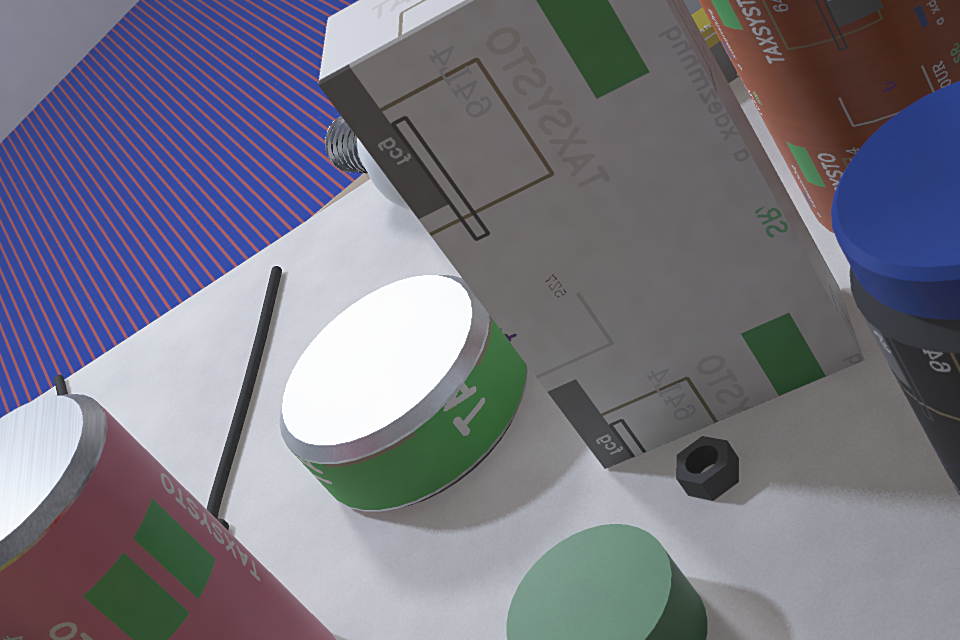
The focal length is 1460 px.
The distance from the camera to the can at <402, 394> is 0.475m.
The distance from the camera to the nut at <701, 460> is 0.428m.
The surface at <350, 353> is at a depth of 0.509m.
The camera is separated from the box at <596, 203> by 0.390m.
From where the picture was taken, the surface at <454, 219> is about 0.392m away.
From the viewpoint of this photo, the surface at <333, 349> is 0.517m away.
